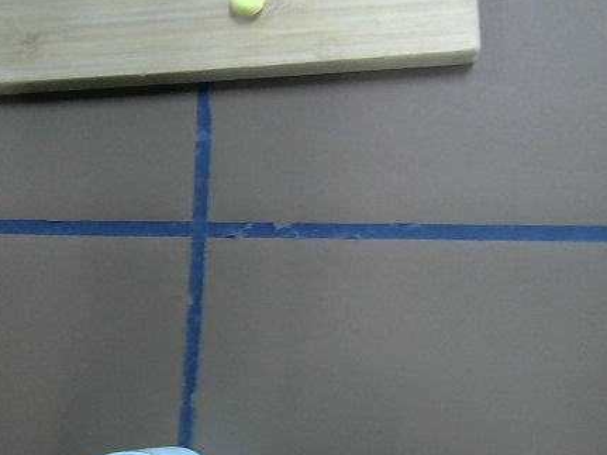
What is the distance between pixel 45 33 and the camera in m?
0.425

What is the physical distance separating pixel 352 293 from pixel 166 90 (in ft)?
0.589

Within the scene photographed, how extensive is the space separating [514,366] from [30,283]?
0.998 ft

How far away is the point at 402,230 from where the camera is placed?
402mm

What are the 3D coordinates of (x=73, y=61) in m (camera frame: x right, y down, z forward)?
(-0.147, -0.107, 0.421)

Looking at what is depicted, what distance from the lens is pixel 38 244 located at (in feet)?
1.375

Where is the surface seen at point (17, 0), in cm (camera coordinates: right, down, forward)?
(-18.7, -14.9, 43.0)

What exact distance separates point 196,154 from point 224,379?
0.471 feet

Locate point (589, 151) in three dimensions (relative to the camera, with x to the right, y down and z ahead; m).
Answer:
(0.176, -0.047, 0.401)

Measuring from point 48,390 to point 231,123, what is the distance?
0.203 meters

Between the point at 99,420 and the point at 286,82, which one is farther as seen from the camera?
the point at 286,82

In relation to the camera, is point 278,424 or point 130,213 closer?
point 278,424

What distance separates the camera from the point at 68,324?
1.341ft

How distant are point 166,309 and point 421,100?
0.681 ft

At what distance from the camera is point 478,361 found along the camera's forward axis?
15.19 inches

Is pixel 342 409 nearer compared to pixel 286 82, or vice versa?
pixel 342 409

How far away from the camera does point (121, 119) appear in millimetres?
428

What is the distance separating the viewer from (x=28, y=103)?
0.435 meters

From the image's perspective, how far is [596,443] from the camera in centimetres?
37.3

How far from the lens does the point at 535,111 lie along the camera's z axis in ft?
1.337

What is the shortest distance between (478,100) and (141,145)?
0.713ft
